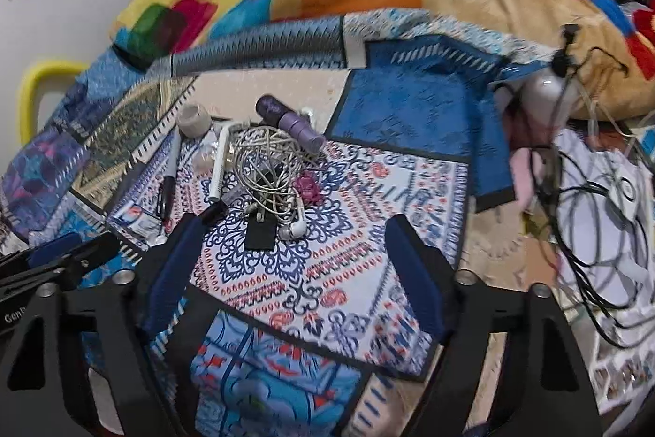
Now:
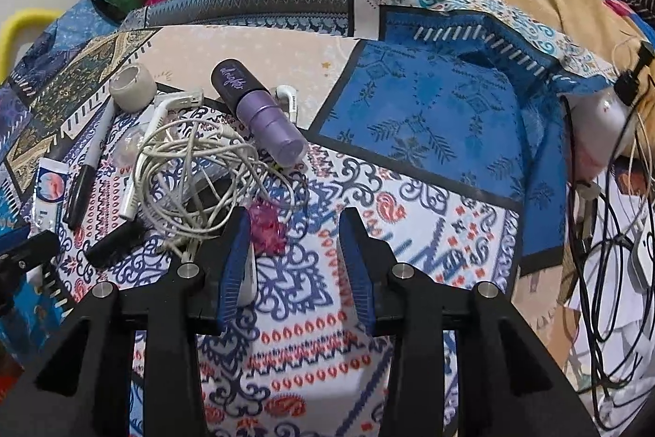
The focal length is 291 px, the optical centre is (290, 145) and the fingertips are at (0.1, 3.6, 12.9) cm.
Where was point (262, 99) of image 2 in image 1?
[293, 117]
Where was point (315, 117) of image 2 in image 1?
[327, 125]
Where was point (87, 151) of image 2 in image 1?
[165, 167]
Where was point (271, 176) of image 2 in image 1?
[305, 162]
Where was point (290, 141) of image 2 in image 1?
[315, 138]
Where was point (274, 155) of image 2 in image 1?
[306, 148]
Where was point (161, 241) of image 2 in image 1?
[238, 212]
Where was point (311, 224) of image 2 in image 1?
[333, 185]
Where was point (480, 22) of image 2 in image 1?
[437, 41]
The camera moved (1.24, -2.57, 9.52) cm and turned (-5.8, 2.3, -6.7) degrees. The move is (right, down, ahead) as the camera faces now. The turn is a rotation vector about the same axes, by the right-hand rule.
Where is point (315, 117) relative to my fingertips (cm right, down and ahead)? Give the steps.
Same point in image 1: (327, 125)
Lens distortion: small
Without the rotation = (327, 125) rotated by (5.8, -2.3, 6.7) degrees = (319, 99)
Disparity in y = 99 - 117 = -18 px
Pixels from centre = 99 - 145 = -46 px
Depth = (focal length * move down - pixels from centre * move ahead) / disparity = (291 * (-2.57) - (-46) * 9.52) / (-18) = (-747.87 - (-437.92)) / (-18) = -309.95 / (-18) = 17.2 cm
Right of the camera = (x - centre x) * depth / focal length = (315 - 290) * 17.2 / 291 = 1.5 cm
Down from the camera = (y - centre y) * depth / focal length = (117 - 145) * 17.2 / 291 = -1.7 cm
Offset = (right, down, depth) - fingertips = (1.5, -1.7, 17.2) - (0.1, 3.6, 12.9) = (1.4, -5.3, 4.3) cm
Between the fingers? no
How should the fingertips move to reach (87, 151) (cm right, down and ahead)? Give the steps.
Same point in image 1: (165, 167)
Lens distortion: too large to triangulate
Depth ≈ 18.0 cm
Right of the camera ≈ -15.3 cm
Down from the camera ≈ 0.4 cm
Offset = (right, down, depth) - fingertips = (-15.3, 0.4, 18.0) - (0.1, 3.6, 12.9) = (-15.4, -3.2, 5.1) cm
Between the fingers? no
